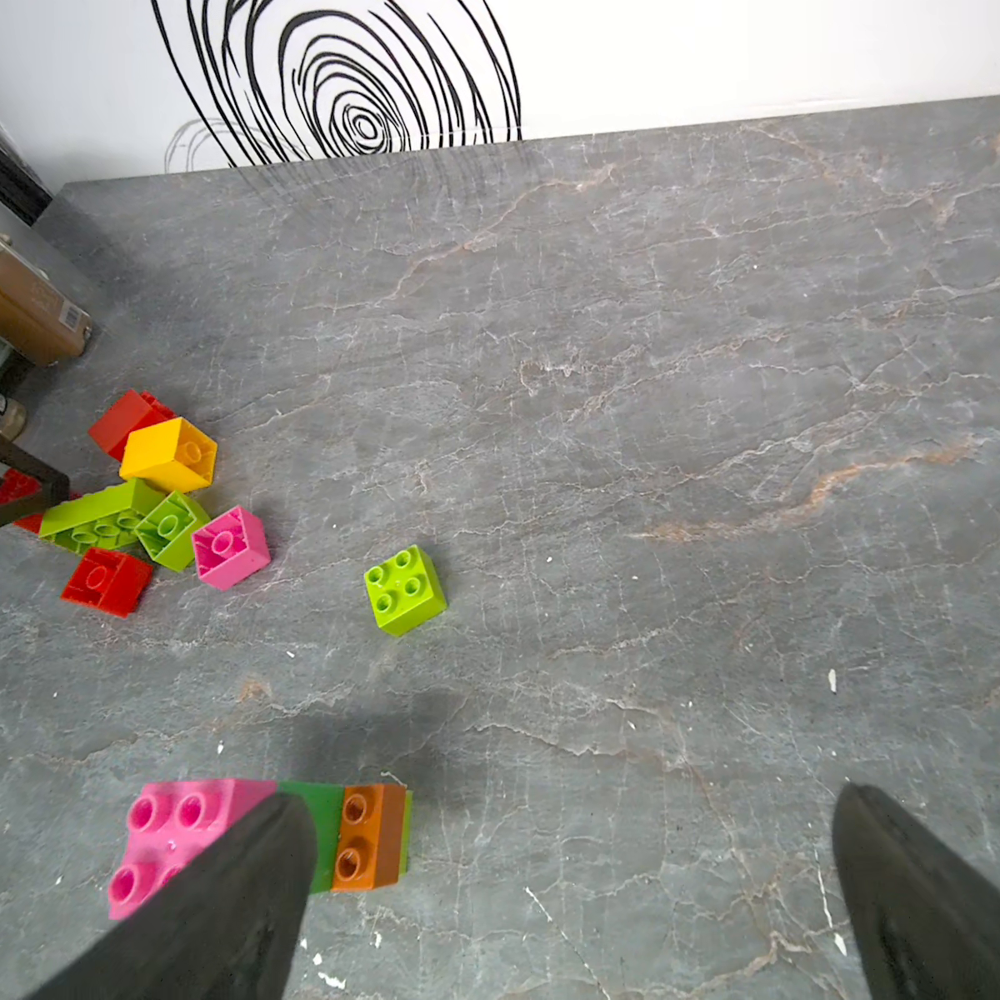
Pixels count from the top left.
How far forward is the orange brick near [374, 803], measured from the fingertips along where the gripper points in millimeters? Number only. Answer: 76
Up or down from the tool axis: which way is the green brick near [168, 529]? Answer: down
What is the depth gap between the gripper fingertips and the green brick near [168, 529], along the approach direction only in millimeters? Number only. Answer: 235
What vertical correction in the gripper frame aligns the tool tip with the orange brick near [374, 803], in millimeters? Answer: down by 100
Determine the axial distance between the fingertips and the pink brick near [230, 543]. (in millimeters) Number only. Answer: 212
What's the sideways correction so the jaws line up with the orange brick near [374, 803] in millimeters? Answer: left by 75
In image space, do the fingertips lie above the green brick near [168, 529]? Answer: no
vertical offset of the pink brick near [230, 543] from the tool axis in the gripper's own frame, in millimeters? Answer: down by 77
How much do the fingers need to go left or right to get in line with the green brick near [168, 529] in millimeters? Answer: left by 250
